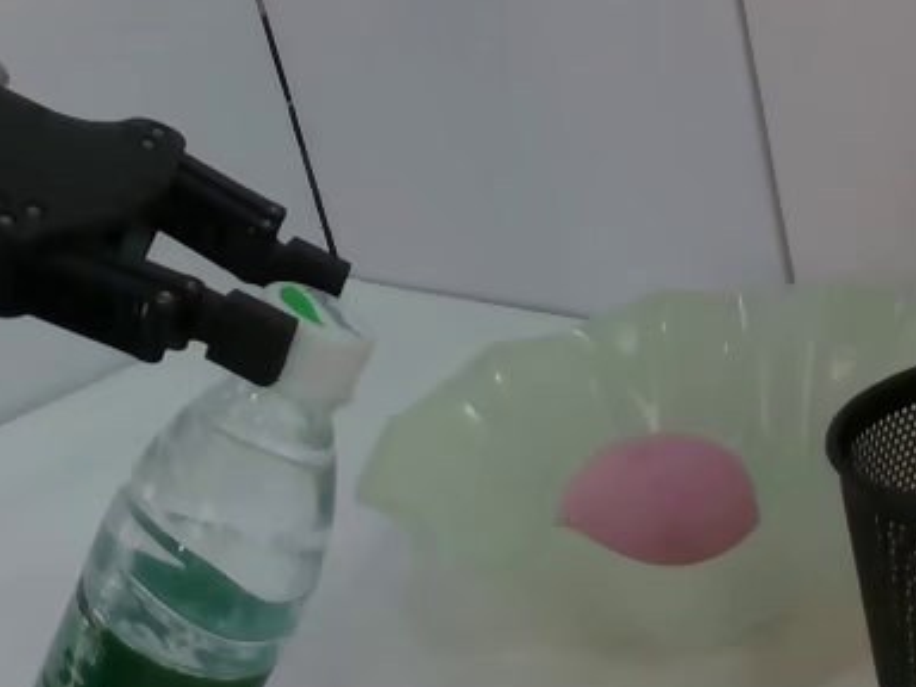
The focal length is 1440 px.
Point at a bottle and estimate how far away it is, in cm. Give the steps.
Position in the image: (203, 568)
Edges: (90, 549), (288, 638)
Apparent size = sqrt((288 - 90)^2 + (638 - 549)^2) = 217 px
Physical size: about 5.7 cm
Depth = focal length * physical size / apparent size = 1440 * 5.7 / 217 = 37.8 cm
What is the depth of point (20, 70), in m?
0.87
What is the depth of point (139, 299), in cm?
34.5
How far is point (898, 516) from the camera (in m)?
0.30
